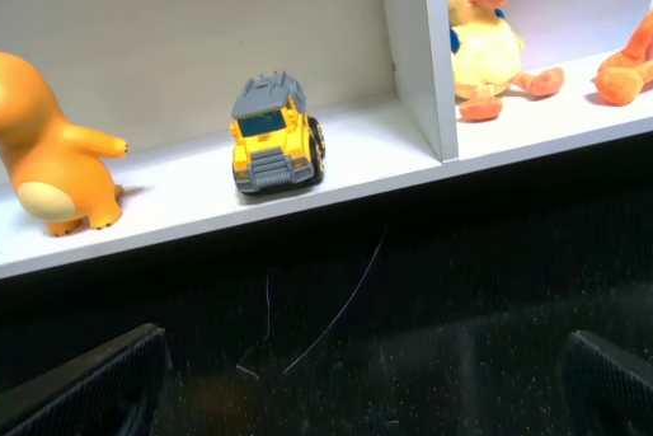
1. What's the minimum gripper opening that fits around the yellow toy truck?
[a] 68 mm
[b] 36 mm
[a] 68 mm
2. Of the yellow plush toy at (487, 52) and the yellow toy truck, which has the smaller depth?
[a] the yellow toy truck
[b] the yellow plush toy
[a] the yellow toy truck
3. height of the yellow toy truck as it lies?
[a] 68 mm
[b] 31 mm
[a] 68 mm
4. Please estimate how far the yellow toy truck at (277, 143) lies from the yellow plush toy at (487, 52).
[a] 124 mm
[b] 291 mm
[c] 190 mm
[c] 190 mm
